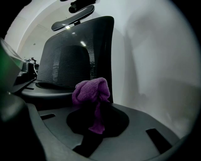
What's the difference between how far point 63,49 is and how far the purple cloth @ 91,91 is from the camera in cm? Answer in a sentence.

The additional distance from the camera to point 63,49, beyond the purple cloth @ 91,91, is 7.1 centimeters.

In this photo, does point 68,47 lie less than 10 centimeters from the point the shot was taken from? Yes or no?

no

Estimate depth: point 72,45. [cm] Answer in a sentence.

From the look of it, point 72,45 is 14.7 centimeters from the camera.

Checking: how far is point 68,47 from the purple cloth @ 91,91 in cm? Answer in a sentence.

A straight line from point 68,47 to the purple cloth @ 91,91 would be 19.5 centimeters long.

is point 65,45 behind point 102,89 depth-wise
Yes or no?

yes

Give me the range from the camera to point 70,44. [cm] Tell me briefly.

Point 70,44 appears at a camera distance of 14.9 centimeters.

what is distance of point 93,83 to the camera
[cm] Tell me briefly.

The photo places point 93,83 at a depth of 8.5 centimeters.

